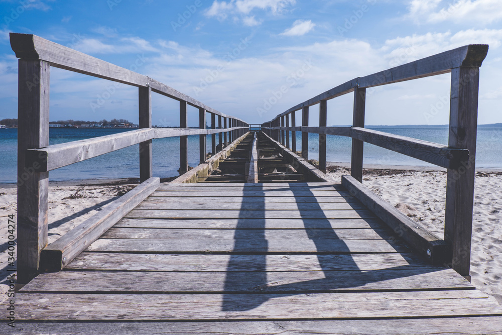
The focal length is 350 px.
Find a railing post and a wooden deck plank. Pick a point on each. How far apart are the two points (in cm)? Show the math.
Railing post: at (29, 174), depth ~ 158.3 cm
Wooden deck plank: at (248, 283), depth ~ 164.5 cm
Difference across the image ~ 111.3 cm
Depth difference = 164.5 - 158.3 = 6.2 cm
Straight-line distance = sqrt(difference across the image**2 + depth difference**2) = sqrt(111.3**2 + 6.2**2) = 111.5 cm
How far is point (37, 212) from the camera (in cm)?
163.0
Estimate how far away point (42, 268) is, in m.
1.708
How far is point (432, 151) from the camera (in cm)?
181.3
